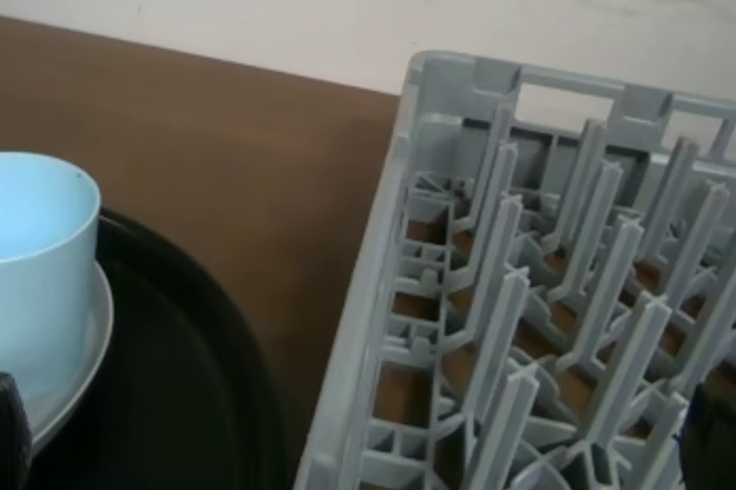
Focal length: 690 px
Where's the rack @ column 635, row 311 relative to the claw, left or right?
For the rack @ column 635, row 311, it's right.
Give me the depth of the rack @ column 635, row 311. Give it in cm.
I'd say 28.1 cm.
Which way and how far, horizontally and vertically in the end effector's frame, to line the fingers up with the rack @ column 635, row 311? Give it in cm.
Move 11.6 cm to the right and 10.2 cm down.
